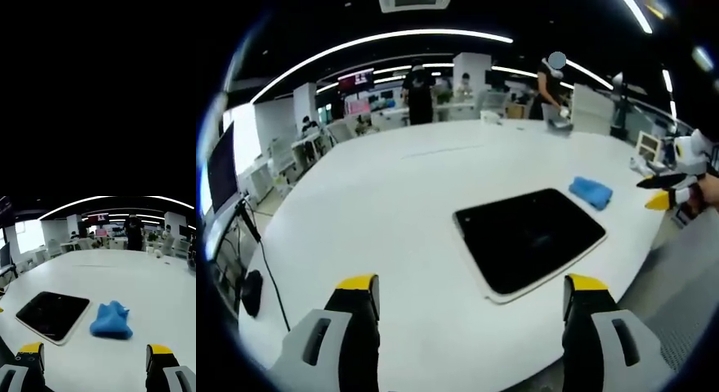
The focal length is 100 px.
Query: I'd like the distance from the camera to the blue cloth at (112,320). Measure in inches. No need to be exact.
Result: Approx. 8 inches.
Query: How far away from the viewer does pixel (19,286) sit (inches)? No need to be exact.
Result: Approx. 20 inches.
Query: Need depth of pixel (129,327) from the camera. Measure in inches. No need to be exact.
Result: Approx. 9 inches.
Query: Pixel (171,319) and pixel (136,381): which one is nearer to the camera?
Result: Pixel (136,381).
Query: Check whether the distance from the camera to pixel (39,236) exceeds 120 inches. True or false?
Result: True.
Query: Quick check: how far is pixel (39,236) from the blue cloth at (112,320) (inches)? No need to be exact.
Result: Approx. 241 inches.
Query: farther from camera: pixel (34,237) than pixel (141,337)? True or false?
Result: True.
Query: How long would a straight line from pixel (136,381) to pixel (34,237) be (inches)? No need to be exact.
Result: Approx. 240 inches.
